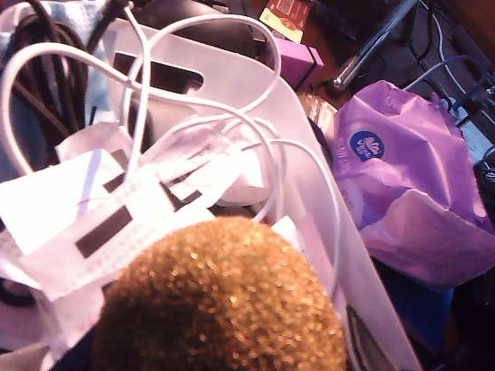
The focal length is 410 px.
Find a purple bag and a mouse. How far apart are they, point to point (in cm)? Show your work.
Purple bag: at (403, 166), depth ≈ 27.9 cm
Mouse: at (229, 36), depth ≈ 34.1 cm
Gap in the image plane ≈ 16.5 cm
Depth gap = 34.1 − 27.9 = 6.2 cm
Straight-line distance = √(gap in the image plane² + depth gap²) = √(16.5² + 6.2²) = 17.6 cm
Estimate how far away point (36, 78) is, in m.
0.15
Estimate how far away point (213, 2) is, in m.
0.38
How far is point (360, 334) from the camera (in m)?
0.09
